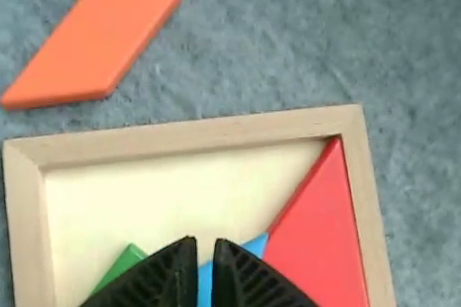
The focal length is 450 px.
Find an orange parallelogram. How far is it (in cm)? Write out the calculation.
Position in the image: (96, 43)
Opposite edges: (62, 19), (127, 71)
Size in pixels = sqrt((127 - 62)^2 + (71 - 19)^2) = 83 px
True size ≈ 2.6 cm
Distance from the camera = focal length * true size / size in pixels = 450 * 2.6 / 83 = 14.1 cm
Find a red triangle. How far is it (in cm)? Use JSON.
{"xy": [324, 236], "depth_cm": 15.0}
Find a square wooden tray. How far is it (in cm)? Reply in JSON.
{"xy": [185, 132], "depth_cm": 14.9}
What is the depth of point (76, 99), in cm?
15.0
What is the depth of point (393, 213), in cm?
16.5
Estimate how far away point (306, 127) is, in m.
0.155
